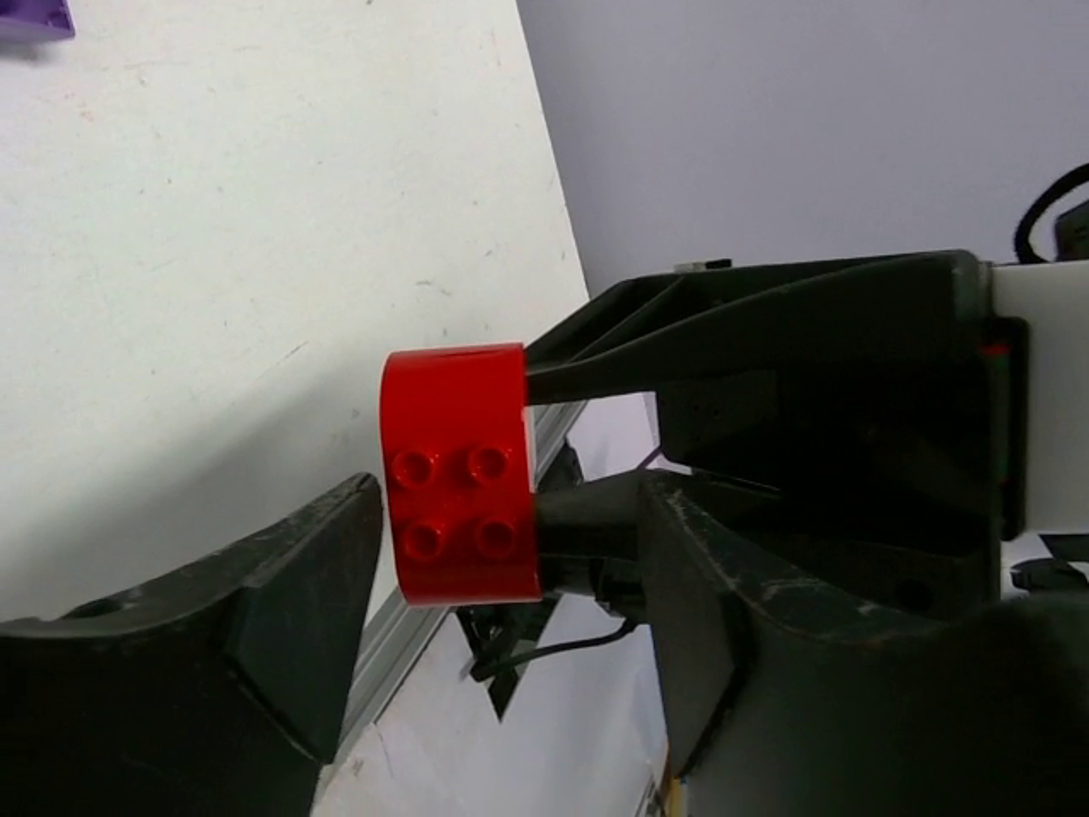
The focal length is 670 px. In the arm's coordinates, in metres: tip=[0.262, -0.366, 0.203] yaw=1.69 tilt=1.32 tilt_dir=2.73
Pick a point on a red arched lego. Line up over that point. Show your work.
Red arched lego: at (451, 412)
Spot straight below the gripper: (46, 485)
Offset right in the image ≈ -0.008 m (measured parallel to the ground, though from here the point appears right of the landing spot)
Offset up in the image ≈ 0.017 m
Image right, in the arm's axes = (cos(yaw), sin(yaw)) = (cos(1.69), sin(1.69)) = (-0.119, 0.993)
Image up, in the arm's axes = (-sin(yaw), cos(yaw)) = (-0.993, -0.119)
Move = offset right × image right + offset up × image up = -0.008 × (-0.119, 0.993) + 0.017 × (-0.993, -0.119) = (-0.016, -0.010) m
New position = tip + move = (0.262, -0.366) + (-0.016, -0.010) = (0.246, -0.376) m
Length of the move = √((-0.016)² + (-0.010)²) = 0.019 m
Lined up before the move (within 0.02 m)? 0.019 < 0.02, so yes
